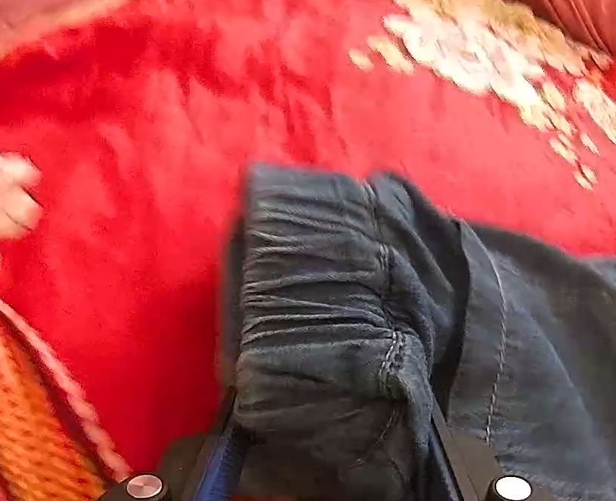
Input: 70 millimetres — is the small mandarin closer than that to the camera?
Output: There isn't a small mandarin in this view.
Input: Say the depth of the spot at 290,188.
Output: 134 millimetres
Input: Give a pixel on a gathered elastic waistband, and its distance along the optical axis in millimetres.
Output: 326,290, 114 millimetres
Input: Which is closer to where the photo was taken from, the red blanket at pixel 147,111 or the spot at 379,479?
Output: The spot at 379,479
